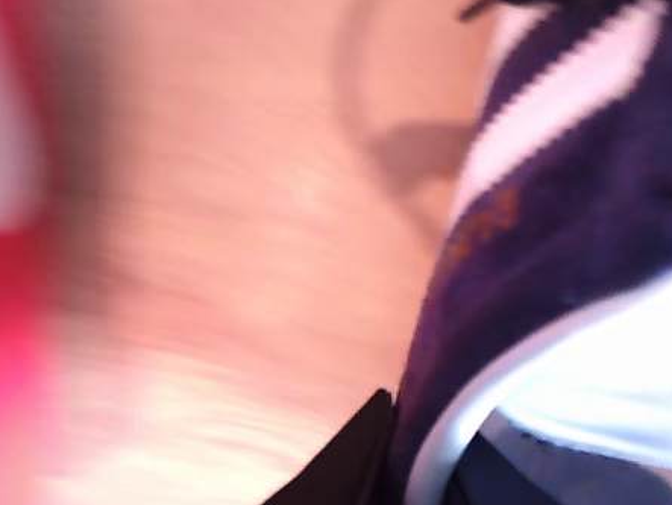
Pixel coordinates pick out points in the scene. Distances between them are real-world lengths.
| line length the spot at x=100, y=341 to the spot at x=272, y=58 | 10.8 cm. |
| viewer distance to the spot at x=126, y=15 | 18.9 cm. |
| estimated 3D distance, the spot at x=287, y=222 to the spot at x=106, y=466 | 11.4 cm. |
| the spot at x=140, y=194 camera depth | 20.7 cm. |
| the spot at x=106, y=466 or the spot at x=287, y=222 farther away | The spot at x=106, y=466. |
